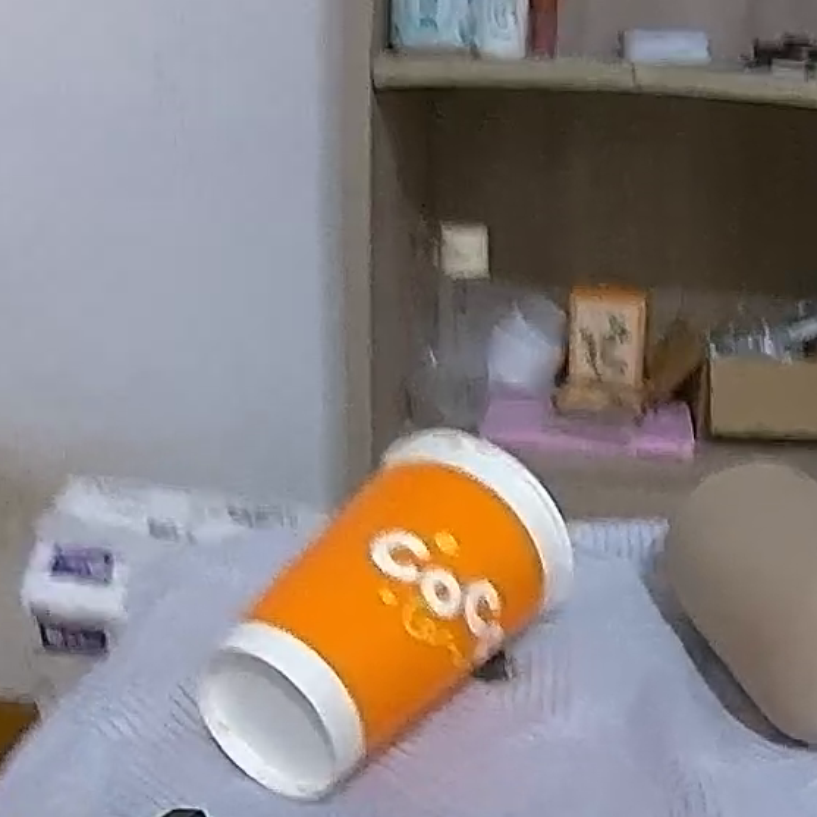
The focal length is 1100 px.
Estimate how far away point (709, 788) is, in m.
0.365
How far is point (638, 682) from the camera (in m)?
0.420
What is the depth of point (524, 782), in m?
0.365
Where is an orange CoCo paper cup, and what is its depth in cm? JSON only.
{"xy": [448, 550], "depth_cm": 37.8}
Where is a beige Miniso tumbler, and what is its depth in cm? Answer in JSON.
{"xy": [814, 616], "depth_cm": 35.9}
